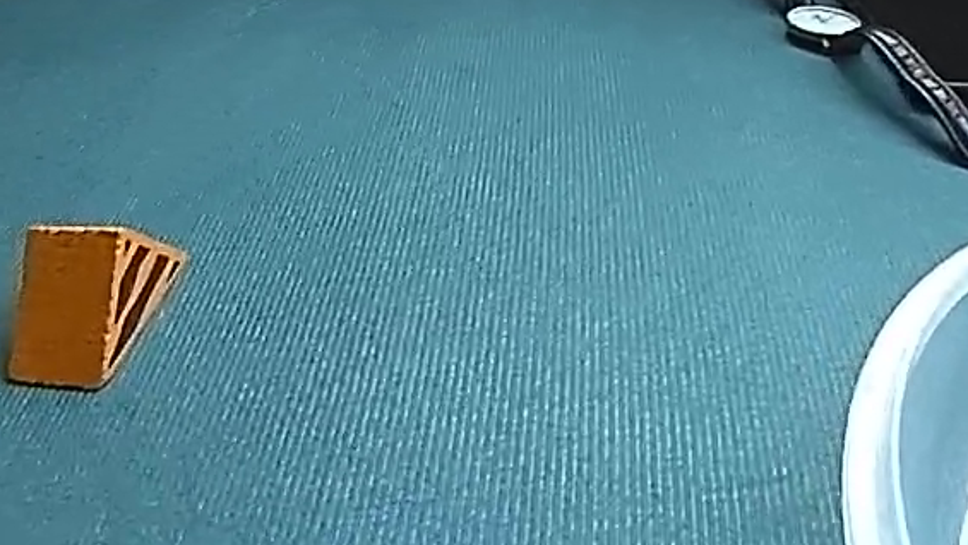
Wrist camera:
The distance from the camera to the brown block @ column 93, row 283 is 257 millimetres.
Measured across, the brown block @ column 93, row 283 comes to 36 millimetres.
